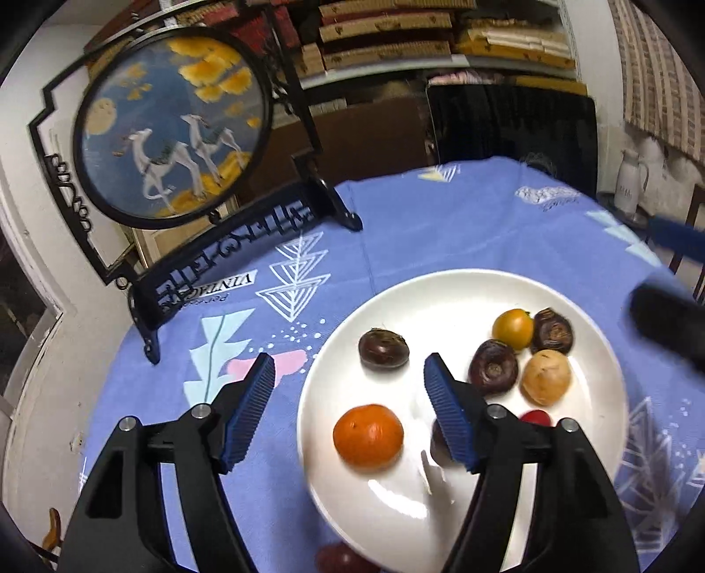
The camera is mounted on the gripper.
Query: Nearer to camera: the dark mangosteen at <384, 349>, or the orange mandarin at <367, 435>? Answer in a sentence.
Result: It looks like the orange mandarin is nearer.
Query: What width must the gripper clear to close on the dark mangosteen at <384, 349>? Tell me briefly.
Result: Looks like 4.1 centimeters.
Query: Order the black stand at <176, 128> and the tan fruit at <546, 383> by distance to the camera: which is closest? Tell me briefly.
Result: the tan fruit
Query: The white plate at <441, 291> or the dark shrivelled fruit at <553, 330>, farther from camera? Answer in a sentence.
Result: It would be the white plate.
Query: How far is the white plate at <441, 291> to the tan fruit at <546, 383>? Tell me briefly.
Result: Best guess: 13.1 centimeters.
